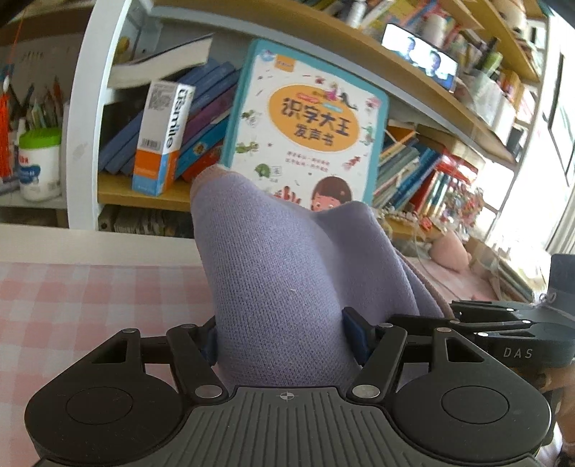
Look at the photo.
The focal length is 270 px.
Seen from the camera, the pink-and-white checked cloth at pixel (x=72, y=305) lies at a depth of 176 mm.
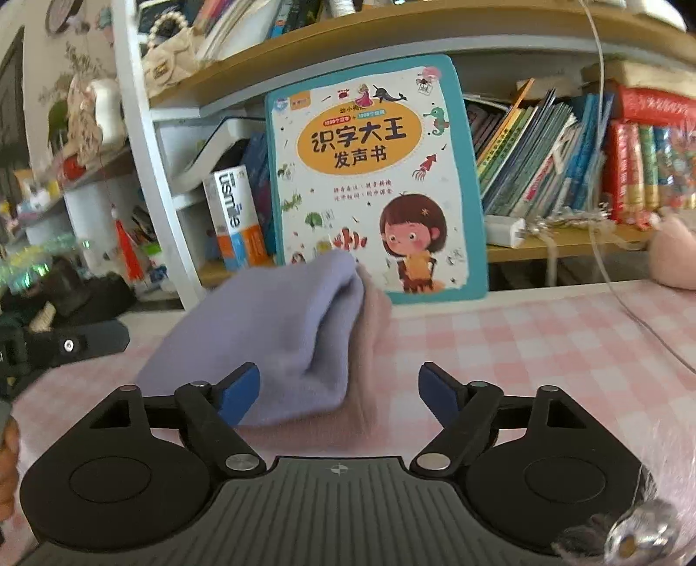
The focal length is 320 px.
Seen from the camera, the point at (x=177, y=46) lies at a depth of 318 mm.
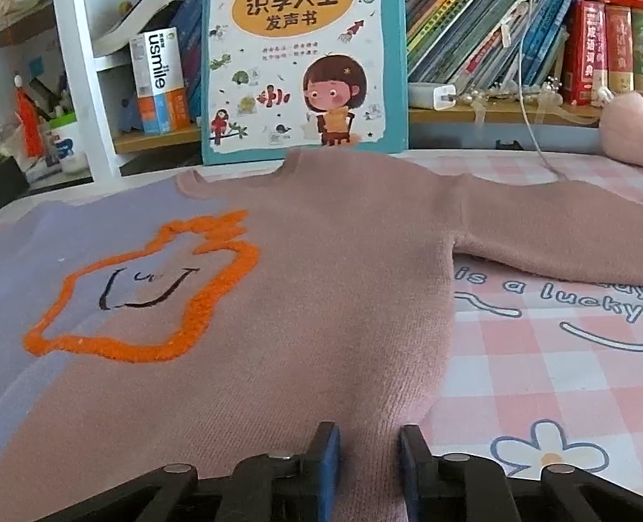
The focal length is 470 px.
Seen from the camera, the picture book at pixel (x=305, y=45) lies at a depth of 515 mm.
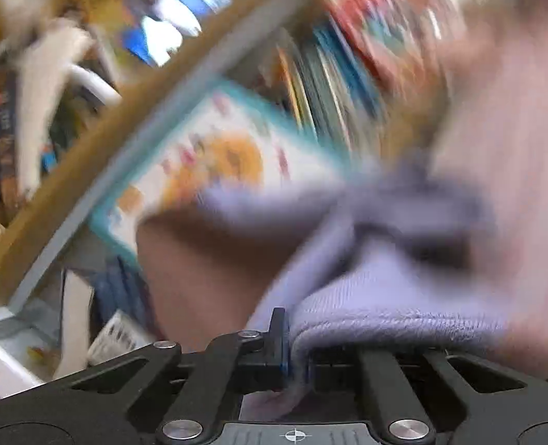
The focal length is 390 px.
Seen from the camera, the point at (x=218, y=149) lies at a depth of 446 mm.
